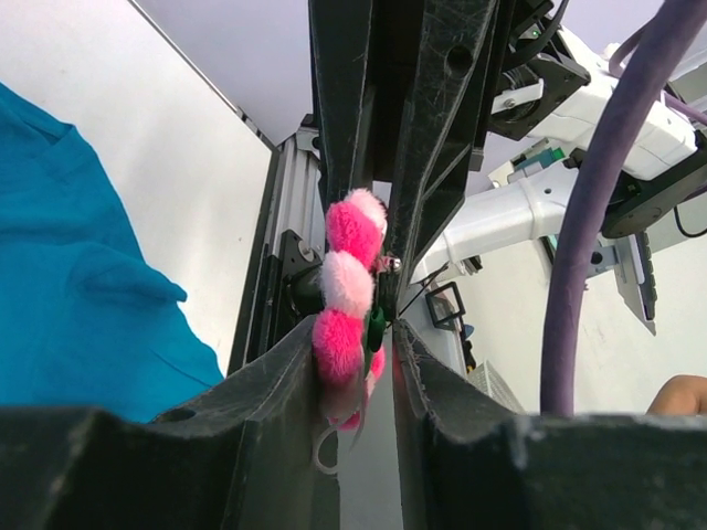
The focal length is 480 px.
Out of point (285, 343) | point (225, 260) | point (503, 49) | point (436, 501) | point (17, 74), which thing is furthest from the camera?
point (225, 260)

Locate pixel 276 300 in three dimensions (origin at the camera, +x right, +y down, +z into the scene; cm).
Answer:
(-8.1, 3.9, 51.6)

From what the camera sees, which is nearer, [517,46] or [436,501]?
[436,501]

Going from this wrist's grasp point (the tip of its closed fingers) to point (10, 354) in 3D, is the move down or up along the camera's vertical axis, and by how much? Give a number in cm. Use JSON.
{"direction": "down", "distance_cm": 3.3}

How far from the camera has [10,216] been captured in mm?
309

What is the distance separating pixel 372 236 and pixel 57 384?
0.269 meters

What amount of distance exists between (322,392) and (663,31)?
10.2 centimetres

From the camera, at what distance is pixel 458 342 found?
1.052m

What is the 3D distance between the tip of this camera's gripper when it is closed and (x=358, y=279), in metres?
0.037

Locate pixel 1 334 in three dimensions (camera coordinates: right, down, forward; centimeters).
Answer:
(-20.4, 4.0, 28.3)

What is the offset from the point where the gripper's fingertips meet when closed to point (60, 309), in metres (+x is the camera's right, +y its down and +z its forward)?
(-0.192, 0.010, 0.167)

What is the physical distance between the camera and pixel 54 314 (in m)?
0.312

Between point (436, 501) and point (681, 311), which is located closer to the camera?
point (436, 501)

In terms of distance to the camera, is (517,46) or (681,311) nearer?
(517,46)

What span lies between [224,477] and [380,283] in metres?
0.082

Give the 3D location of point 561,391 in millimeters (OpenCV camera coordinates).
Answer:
(44, 27, 99)

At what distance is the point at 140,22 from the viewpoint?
1.772 ft

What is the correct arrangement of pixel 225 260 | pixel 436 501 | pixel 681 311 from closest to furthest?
pixel 436 501 < pixel 225 260 < pixel 681 311

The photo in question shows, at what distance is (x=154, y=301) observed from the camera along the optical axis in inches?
14.94

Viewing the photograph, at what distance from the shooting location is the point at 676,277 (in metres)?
2.230

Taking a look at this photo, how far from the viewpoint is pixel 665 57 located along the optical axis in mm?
81

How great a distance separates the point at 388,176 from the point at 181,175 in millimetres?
346

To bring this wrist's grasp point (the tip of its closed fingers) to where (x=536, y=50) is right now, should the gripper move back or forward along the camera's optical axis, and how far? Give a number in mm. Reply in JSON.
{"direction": "forward", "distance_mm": 112}

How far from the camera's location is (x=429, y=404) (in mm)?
78

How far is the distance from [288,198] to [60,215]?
338 millimetres

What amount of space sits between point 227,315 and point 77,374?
0.159 m

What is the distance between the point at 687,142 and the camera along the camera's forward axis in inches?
14.75
